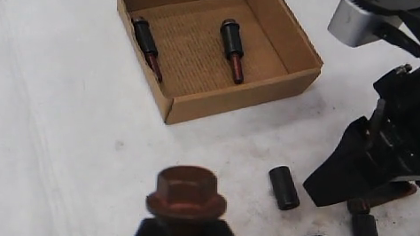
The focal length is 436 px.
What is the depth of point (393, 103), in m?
0.27
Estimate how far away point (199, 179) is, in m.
0.11
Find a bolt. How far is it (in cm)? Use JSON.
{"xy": [187, 193], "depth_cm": 10.5}
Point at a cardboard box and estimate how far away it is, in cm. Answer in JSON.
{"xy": [280, 24], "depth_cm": 45.4}
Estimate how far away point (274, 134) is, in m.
0.41
